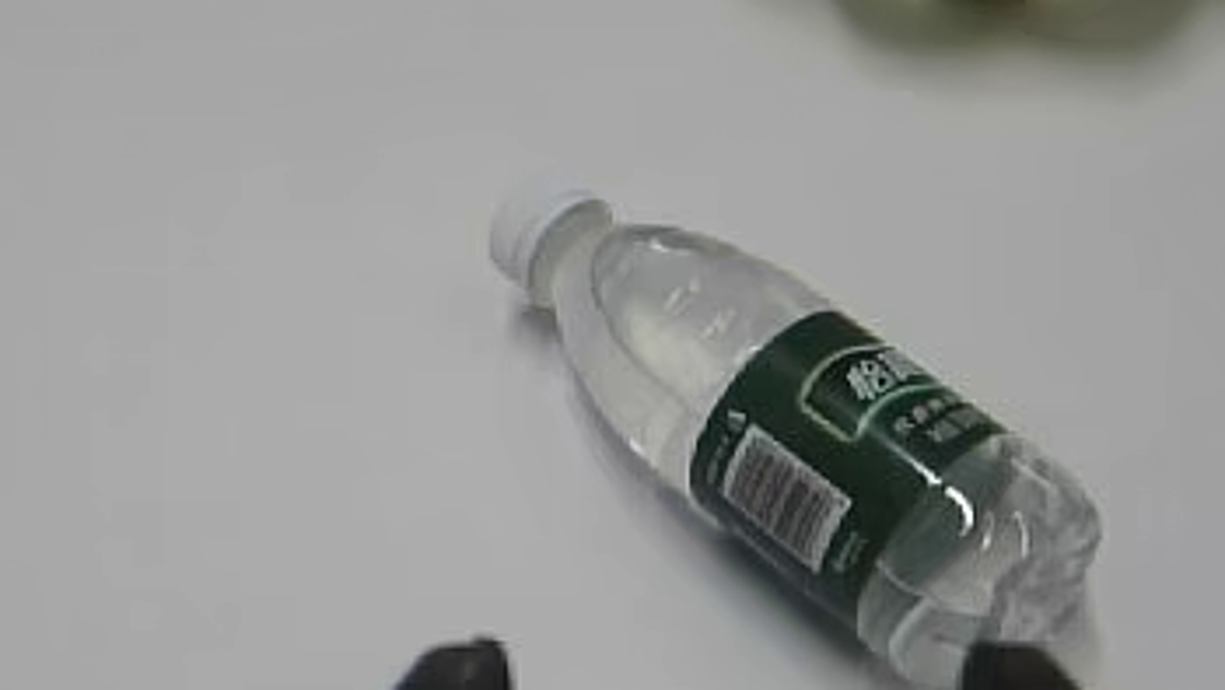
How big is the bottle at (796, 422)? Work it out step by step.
Actual size ≈ 18.0 cm
Edge pixels: (514, 194), (1059, 635)
Size in the image = √((1059 − 514)² + (635 − 194)²) = 701 px
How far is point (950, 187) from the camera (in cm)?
51.1
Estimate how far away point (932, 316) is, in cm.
47.5
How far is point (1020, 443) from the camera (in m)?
0.38
